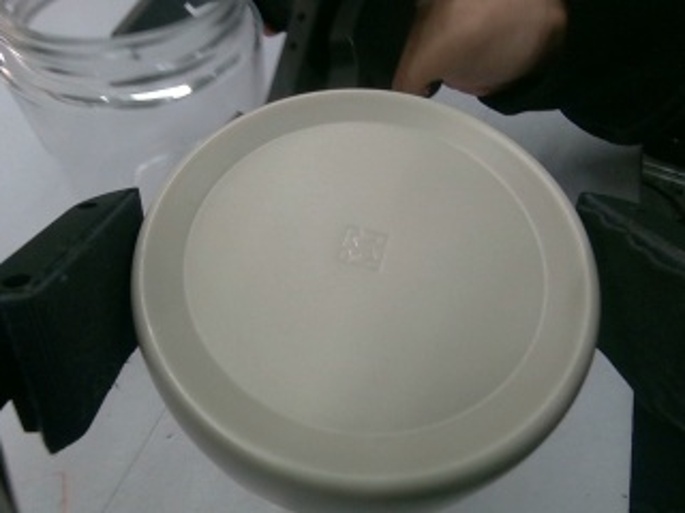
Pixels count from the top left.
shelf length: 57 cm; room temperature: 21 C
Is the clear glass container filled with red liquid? No
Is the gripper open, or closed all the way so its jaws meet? Open, around an object
Let me know the depth of the lid at (364, 289). In cm, please. Tell me briefly. 7.9 cm or so.
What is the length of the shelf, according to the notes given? 57 cm
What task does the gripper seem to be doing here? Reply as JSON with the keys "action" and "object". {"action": "gripping", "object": "round pale object with a flat top"}
